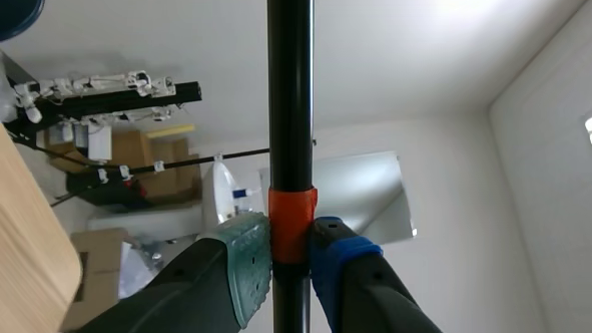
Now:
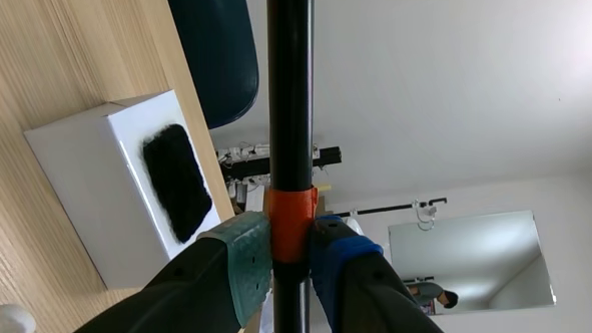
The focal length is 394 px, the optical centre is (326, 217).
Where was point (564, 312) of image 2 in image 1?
[424, 245]
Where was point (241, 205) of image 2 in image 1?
[83, 150]
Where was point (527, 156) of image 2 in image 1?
[392, 97]
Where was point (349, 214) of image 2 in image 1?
[213, 158]
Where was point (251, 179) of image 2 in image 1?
[93, 118]
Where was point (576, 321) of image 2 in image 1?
[431, 250]
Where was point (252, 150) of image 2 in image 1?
[88, 83]
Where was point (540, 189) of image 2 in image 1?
[403, 129]
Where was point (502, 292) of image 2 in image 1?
[370, 227]
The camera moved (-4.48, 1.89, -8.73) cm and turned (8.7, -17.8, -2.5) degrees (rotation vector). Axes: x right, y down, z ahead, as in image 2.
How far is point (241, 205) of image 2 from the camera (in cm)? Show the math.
Same point in image 1: (83, 150)
Lens distortion: small
Without the rotation = (83, 150) rotated by (-8.7, 17.8, 2.5) degrees = (232, 209)
Disparity in x = 232 - 241 = -9 px, too small to triangulate
Depth by eye: about 222.4 cm
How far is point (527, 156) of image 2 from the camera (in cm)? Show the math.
Same point in image 1: (392, 97)
Lens distortion: small
Without the rotation = (392, 97) rotated by (-8.7, 17.8, 2.5) degrees = (529, 157)
Disparity in x = 529 - 527 = 2 px, too small to triangulate
Depth by eye: about 233.8 cm
